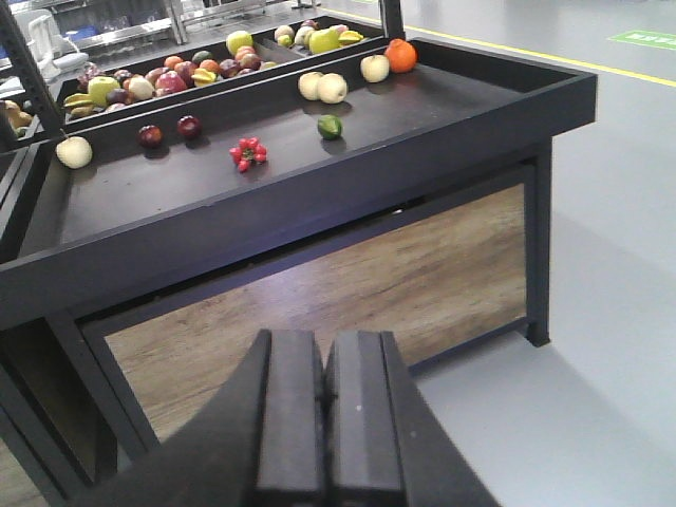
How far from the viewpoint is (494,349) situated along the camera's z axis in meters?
1.461

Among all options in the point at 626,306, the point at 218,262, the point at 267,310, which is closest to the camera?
the point at 218,262

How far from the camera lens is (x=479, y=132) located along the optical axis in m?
0.993

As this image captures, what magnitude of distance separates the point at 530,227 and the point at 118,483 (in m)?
1.277

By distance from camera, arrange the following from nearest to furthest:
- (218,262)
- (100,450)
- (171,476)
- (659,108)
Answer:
(171,476), (218,262), (100,450), (659,108)

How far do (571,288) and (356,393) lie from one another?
66.68 inches

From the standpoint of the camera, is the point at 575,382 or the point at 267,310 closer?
the point at 267,310

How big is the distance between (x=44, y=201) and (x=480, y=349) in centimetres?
115.8

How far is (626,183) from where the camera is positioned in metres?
2.080

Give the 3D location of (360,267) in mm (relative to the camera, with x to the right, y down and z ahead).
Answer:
(74, 81, 1115)

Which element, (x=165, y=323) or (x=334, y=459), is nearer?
(x=334, y=459)

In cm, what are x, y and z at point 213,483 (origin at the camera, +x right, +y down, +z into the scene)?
(-1.5, 3.5, 7.1)

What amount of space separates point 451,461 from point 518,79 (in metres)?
1.267

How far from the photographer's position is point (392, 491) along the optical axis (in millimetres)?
76

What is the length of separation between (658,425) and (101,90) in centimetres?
185.3

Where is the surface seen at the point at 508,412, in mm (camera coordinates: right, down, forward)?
(444, 445, 1277)

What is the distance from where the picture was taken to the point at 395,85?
1.465 meters

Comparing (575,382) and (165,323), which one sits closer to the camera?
(165,323)

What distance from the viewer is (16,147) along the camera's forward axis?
1.409m

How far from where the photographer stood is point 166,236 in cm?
86.2

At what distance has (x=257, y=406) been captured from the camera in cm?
9.2

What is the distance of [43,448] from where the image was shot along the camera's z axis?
1037 mm

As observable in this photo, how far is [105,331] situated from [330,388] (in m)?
0.976
